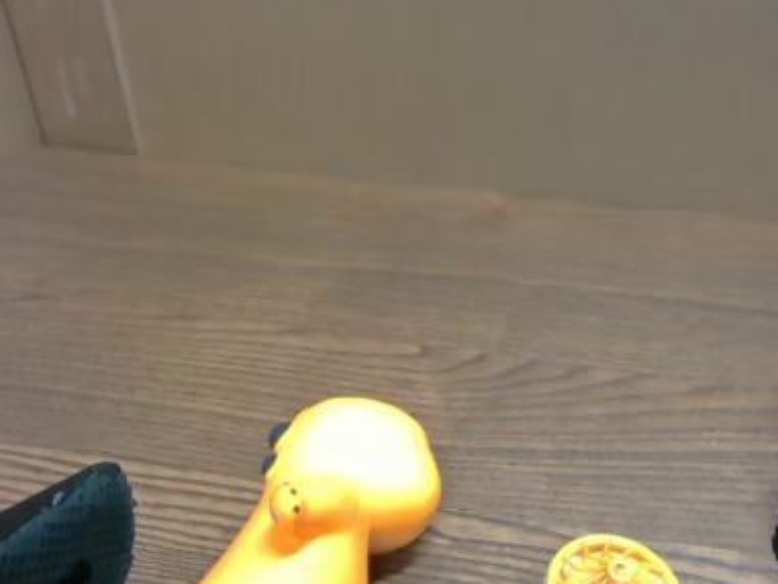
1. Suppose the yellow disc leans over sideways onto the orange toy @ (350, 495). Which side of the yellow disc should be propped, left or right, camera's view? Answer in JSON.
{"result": "left"}
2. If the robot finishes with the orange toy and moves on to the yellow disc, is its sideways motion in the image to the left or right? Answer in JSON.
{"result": "right"}
